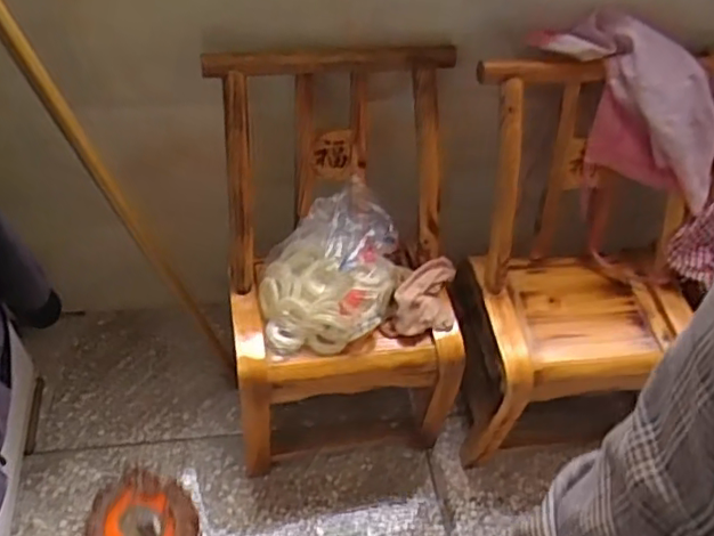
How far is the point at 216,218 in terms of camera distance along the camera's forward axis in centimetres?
138.4

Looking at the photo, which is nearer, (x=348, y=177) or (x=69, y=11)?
(x=69, y=11)

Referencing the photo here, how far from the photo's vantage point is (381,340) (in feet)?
3.841

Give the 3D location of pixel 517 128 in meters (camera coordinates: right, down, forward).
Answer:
(0.255, -0.223, 1.076)

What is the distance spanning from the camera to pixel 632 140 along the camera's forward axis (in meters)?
1.164

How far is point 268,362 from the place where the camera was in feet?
3.718

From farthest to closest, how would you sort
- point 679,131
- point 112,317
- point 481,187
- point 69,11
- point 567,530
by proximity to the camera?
point 112,317, point 481,187, point 679,131, point 69,11, point 567,530

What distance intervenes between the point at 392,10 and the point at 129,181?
588 millimetres

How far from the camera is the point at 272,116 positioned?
3.667 ft

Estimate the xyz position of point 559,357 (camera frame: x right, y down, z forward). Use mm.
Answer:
(357, 157, 1208)

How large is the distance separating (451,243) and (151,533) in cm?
77.4

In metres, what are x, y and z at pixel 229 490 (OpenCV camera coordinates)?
(-0.249, 0.435, 1.327)

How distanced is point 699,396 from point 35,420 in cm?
136.0

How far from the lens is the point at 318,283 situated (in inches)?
45.14

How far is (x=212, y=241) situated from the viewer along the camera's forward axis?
55.83 inches

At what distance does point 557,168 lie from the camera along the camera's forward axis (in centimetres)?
119.1

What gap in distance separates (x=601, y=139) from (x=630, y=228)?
0.237 meters

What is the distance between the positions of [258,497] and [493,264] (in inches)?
25.27

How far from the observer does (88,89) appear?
3.662ft

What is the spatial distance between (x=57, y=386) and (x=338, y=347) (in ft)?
2.155

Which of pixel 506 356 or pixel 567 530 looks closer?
pixel 567 530

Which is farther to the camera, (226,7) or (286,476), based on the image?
(286,476)

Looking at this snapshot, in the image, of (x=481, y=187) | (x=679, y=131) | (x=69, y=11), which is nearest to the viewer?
(x=69, y=11)
